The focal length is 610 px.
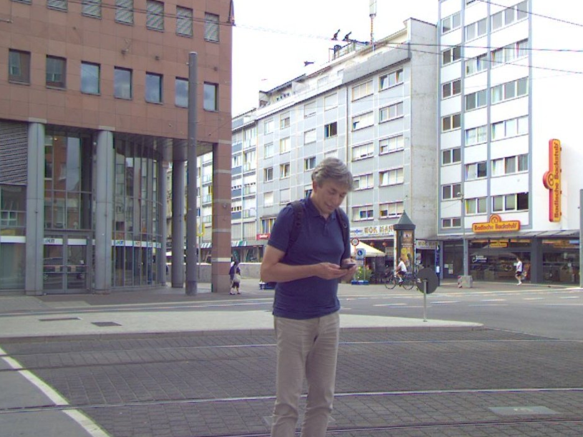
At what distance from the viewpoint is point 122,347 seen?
33.2 feet

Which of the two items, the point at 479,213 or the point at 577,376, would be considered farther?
the point at 479,213

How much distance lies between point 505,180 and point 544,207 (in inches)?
160

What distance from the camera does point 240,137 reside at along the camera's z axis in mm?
79619

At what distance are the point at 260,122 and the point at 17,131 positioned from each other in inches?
2029

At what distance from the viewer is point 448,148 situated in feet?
175

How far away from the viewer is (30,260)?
24.5 meters

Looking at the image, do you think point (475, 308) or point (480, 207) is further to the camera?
point (480, 207)

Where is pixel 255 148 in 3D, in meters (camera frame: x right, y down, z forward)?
(-4.37, -8.32, 75.94)

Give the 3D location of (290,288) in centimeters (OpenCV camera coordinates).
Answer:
(-1, 39, 349)

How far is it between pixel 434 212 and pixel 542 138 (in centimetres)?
1172

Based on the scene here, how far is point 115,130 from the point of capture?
27341 mm

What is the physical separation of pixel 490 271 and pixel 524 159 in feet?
39.0

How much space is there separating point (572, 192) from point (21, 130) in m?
35.7

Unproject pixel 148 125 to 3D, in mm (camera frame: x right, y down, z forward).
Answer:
(-6374, -3966, 27423)

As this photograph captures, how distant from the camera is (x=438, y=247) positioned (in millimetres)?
54314

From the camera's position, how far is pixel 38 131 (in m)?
25.0

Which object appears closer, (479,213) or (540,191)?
(540,191)

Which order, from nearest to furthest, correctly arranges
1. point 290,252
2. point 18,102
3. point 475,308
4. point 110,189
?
point 290,252 → point 475,308 → point 18,102 → point 110,189

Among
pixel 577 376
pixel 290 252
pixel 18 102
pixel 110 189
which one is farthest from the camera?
pixel 110 189

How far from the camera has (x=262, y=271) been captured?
3.45m

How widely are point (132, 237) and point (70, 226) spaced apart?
3225 mm

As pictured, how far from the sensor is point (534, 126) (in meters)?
46.1
